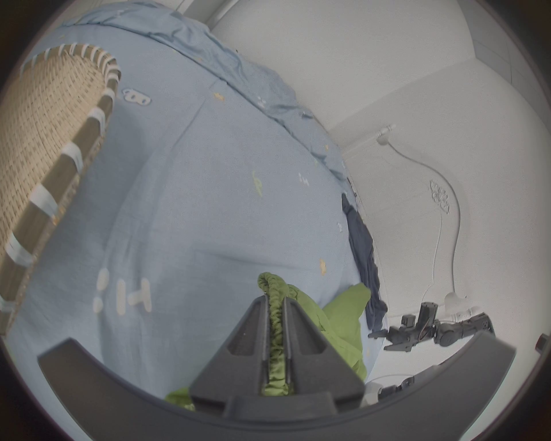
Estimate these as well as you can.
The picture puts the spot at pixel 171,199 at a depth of 0.135m.
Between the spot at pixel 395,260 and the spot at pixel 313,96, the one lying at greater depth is the spot at pixel 313,96.
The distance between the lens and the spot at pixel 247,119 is 0.309m.
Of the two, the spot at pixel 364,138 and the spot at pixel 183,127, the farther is the spot at pixel 364,138.
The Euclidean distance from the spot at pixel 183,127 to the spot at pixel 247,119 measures 0.183m.
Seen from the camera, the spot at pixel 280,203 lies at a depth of 0.282m.
